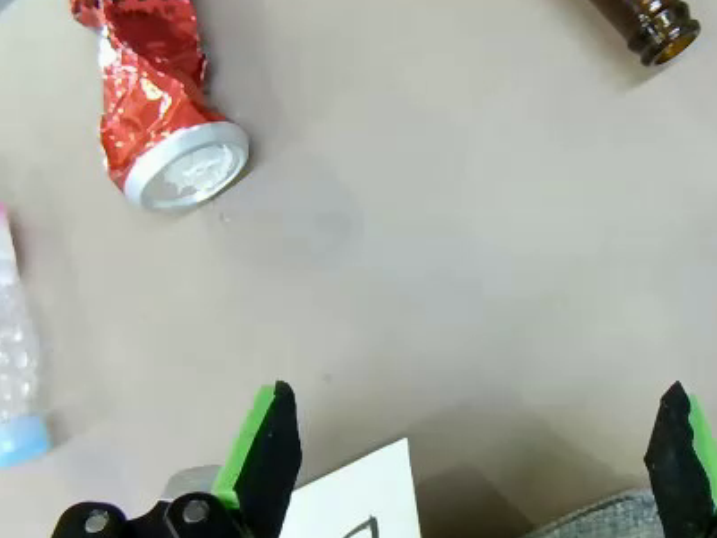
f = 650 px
lens-to-crushed red can at <149, 61> distance:
9.0 inches
lens-to-pixel <610, 299> distance:
8.9 inches
lens-to-pixel <127, 218> distance:
11.1 inches
lens-to-pixel <403, 331> distance:
9.7 inches
